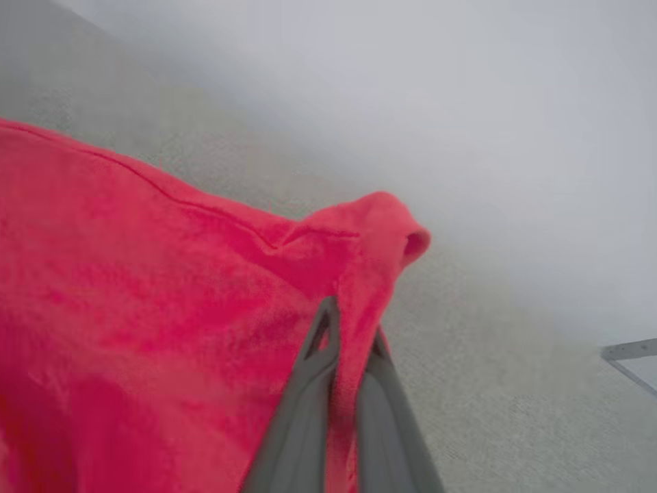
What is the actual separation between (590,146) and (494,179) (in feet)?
0.326

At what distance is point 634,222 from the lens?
13.51 inches

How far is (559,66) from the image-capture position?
0.265 m

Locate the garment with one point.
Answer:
(102, 287)

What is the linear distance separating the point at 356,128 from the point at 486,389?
0.324m

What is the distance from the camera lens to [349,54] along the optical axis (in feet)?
1.153

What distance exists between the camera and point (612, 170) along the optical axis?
1.020 feet

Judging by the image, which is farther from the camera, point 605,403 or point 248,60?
point 248,60

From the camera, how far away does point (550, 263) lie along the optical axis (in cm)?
41.0

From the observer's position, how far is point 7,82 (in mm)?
334

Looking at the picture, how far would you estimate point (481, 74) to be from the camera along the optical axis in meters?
0.302

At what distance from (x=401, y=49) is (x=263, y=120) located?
0.208 metres

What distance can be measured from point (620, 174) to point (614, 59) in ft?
0.390

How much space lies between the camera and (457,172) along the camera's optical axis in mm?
407

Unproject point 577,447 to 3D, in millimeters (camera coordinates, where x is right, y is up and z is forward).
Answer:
(207, -167, 268)

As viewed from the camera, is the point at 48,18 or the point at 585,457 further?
the point at 48,18

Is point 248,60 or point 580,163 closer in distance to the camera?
point 580,163

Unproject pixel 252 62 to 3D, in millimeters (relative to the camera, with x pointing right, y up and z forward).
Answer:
(-97, 234, 427)
